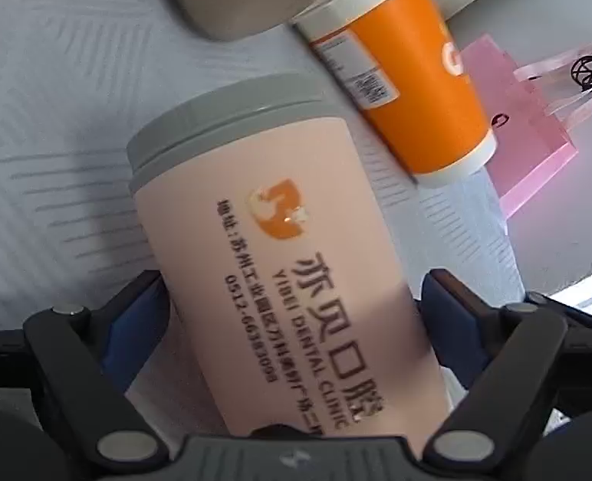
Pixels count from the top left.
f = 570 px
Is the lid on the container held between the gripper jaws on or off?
The grey lid is on the container.
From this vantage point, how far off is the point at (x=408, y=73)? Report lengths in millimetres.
It's 307 millimetres away.
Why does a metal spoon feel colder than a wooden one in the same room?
Metal conducts heat away from your hand faster than wood does.
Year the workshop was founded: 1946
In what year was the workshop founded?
In 1946.
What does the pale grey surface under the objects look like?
It has groups of short parallel lines running in different directions.
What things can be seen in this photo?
There is a peach container with a grey lid, an orange and white container, a pink bag, part of a beige object and the dark gripper jaws on a pale grey surface.
